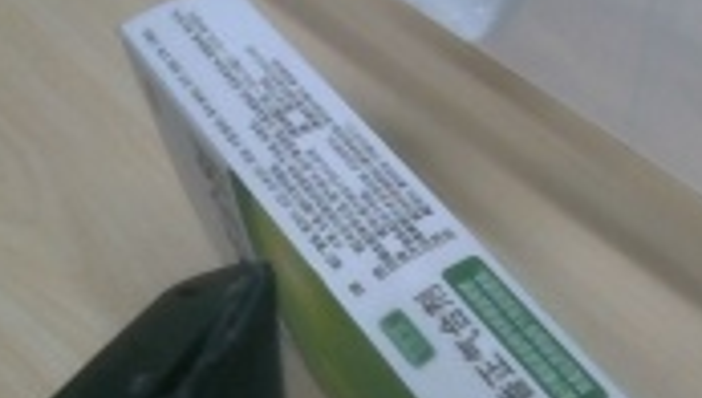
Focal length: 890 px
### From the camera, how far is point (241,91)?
roughly 18.7 centimeters

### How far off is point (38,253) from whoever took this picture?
roughly 28.7 centimeters

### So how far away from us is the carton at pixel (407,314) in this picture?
roughly 15.1 centimeters

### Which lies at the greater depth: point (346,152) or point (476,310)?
point (346,152)

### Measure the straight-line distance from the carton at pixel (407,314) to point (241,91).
roughly 6.3 centimeters

